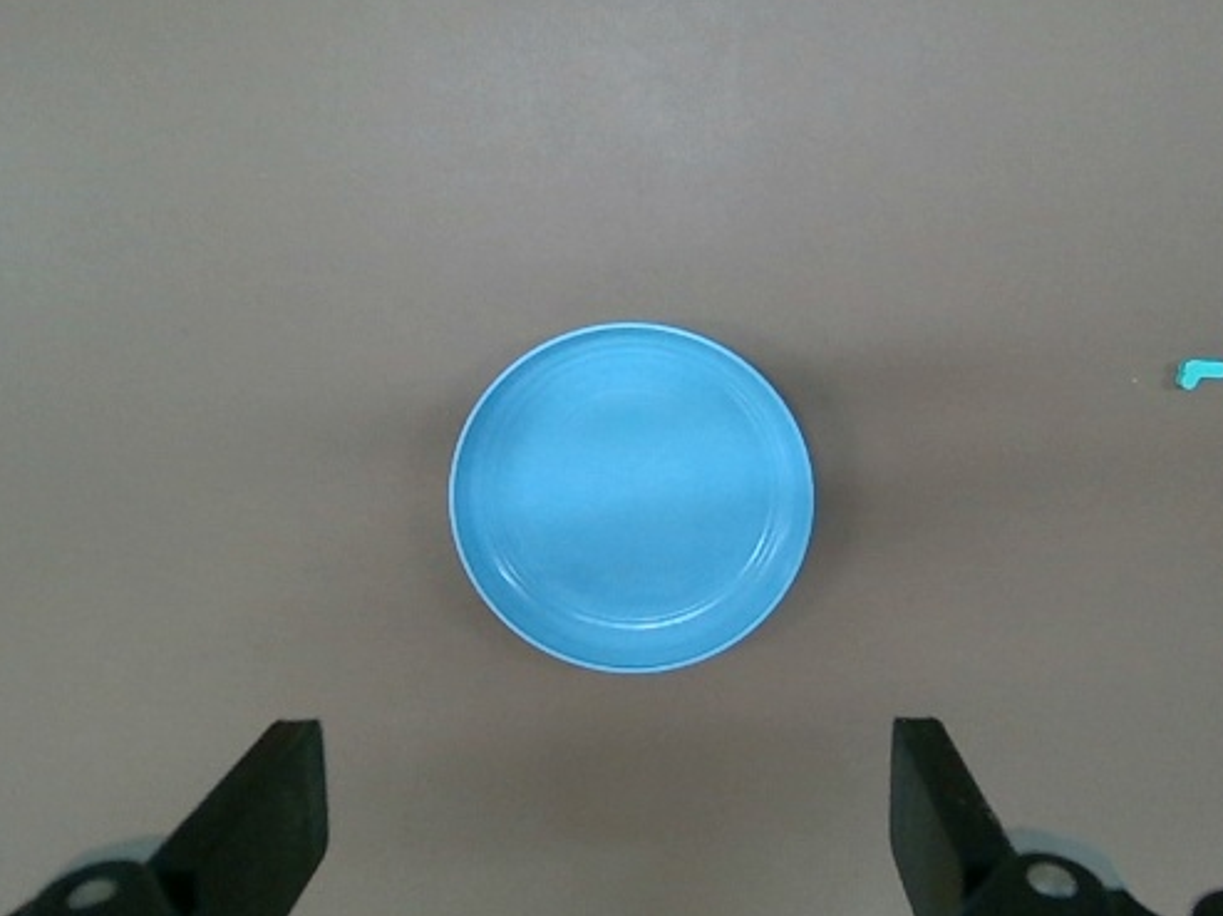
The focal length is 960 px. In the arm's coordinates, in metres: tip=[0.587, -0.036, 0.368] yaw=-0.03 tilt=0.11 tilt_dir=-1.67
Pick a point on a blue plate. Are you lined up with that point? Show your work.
Blue plate: at (628, 477)
Going straight down, the gripper lands at: (658, 357)
Gap right in the image: about -0.018 m
Gap up in the image: about -0.068 m
Image right, in the arm's axes = (cos(yaw), sin(yaw)) = (cos(-0.03), sin(-0.03)) = (1.000, -0.030)
Image up, in the arm's axes = (-sin(yaw), cos(yaw)) = (0.030, 1.000)
Move = gap right * image right + gap up * image up = -0.018 * (1.000, -0.030) + (-0.068) * (0.030, 1.000) = (-0.020, -0.067) m
Goal = tip + move = (0.587, -0.036) + (-0.020, -0.067) = (0.567, -0.103) m
Distance to move = sqrt((-0.020)^2 + (-0.067)^2) = 0.070 m
Lined up (within 0.02 m)? 0.070 >= 0.02, so no
